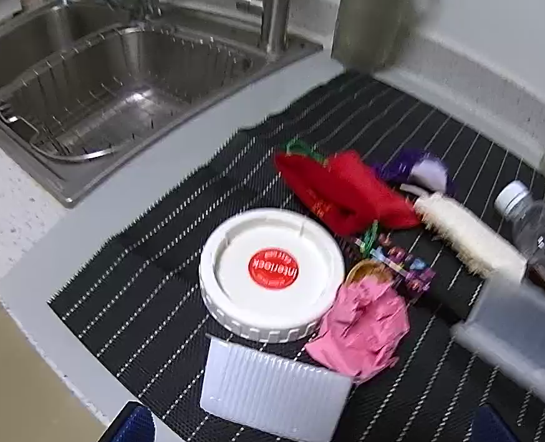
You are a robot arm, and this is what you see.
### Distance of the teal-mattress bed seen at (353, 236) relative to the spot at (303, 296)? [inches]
No teal-mattress bed visible.

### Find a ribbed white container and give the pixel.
(274, 391)

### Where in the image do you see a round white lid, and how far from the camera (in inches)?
(271, 273), 10 inches

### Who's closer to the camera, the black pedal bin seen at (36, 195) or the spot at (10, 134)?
Not in frame.

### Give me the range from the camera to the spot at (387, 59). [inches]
About 18 inches.

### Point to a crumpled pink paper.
(363, 329)

